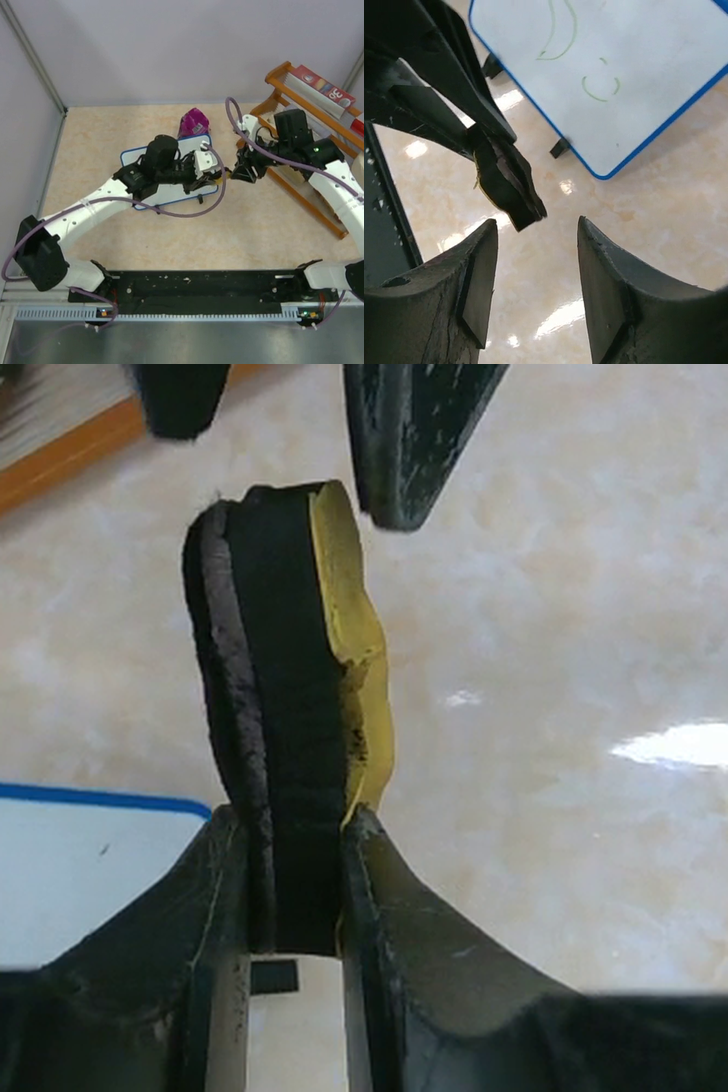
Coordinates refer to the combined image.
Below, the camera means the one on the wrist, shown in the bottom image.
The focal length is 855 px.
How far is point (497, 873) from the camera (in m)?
0.350
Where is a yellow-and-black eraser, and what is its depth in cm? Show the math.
Location: (293, 674)
Opposite edges: (261, 488), (337, 919)
Span in the image = sqrt((337 - 261)**2 + (919 - 488)**2) = 438 px
Actual span ~ 6.4 cm
Distance = focal length * actual span / span in the image = 855 * 6.4 / 438 = 12.5 cm
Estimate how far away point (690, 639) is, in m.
0.364
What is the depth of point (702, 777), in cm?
34.8
